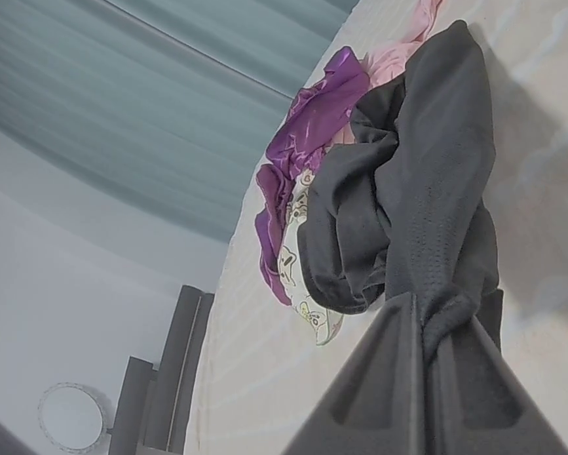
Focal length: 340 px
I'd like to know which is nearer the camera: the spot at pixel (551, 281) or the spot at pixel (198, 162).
The spot at pixel (551, 281) is in front.
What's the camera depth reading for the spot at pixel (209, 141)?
Maybe 225 centimetres.
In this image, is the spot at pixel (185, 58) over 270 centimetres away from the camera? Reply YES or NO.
NO
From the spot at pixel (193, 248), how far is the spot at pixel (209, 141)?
108 centimetres or so.
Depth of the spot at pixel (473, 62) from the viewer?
21 centimetres from the camera.
